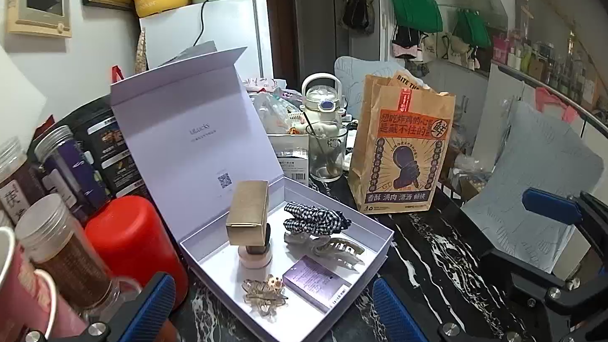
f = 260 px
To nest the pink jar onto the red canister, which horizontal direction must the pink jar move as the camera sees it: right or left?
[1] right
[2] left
2
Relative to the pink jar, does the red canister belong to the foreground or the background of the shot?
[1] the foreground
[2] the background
1
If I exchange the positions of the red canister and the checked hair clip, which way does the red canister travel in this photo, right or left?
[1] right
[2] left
1
